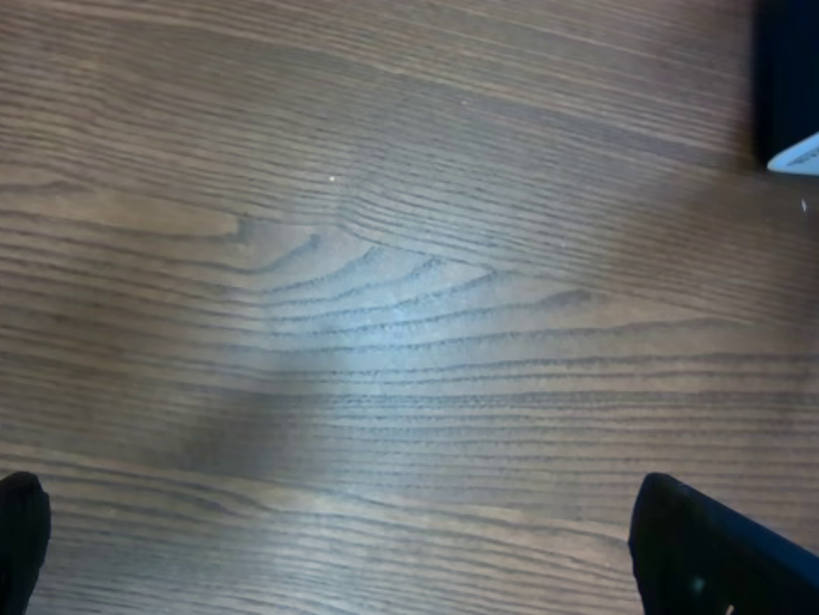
fingertip approach distance the white barcode scanner at (813, 35)	0.244 metres
the white barcode scanner at (813, 35) horizontal offset from tool tip	Right by 0.246 metres
